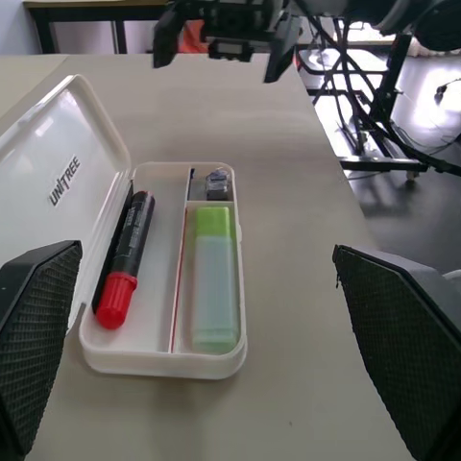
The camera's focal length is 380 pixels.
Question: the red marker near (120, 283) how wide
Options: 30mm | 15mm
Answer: 15mm

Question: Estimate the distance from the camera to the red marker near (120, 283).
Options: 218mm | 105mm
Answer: 218mm

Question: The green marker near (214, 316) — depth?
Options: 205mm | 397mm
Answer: 205mm

